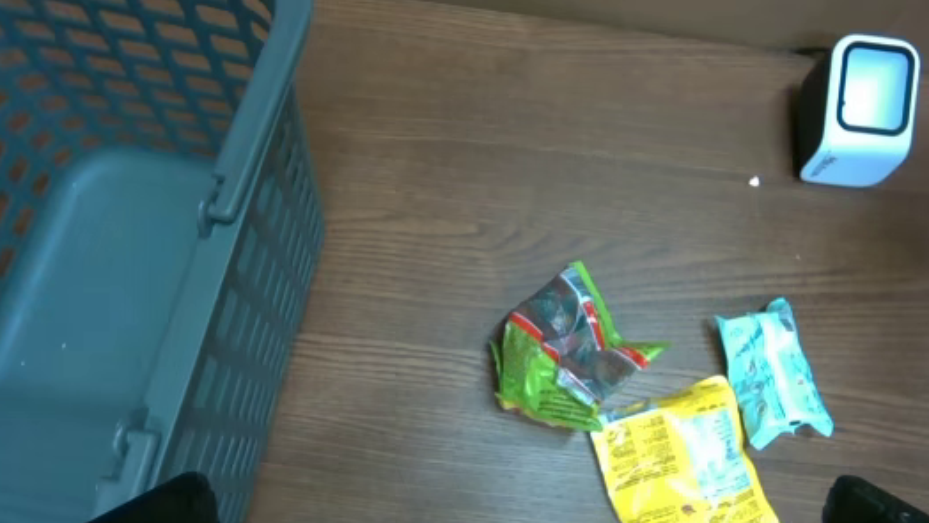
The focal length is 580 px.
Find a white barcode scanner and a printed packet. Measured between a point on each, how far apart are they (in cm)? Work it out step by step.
White barcode scanner: at (857, 98), depth ≈ 54.7 cm
Printed packet: at (566, 360), depth ≈ 47.3 cm
Gap across the image ≈ 37.6 cm
Depth gap = 54.7 - 47.3 = 7.4 cm
Total distance = √(gap across the image² + depth gap²) = √(37.6² + 7.4²) = 38.3 cm
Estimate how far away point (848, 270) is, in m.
0.575
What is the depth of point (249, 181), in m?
0.252
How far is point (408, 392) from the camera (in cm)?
50.2
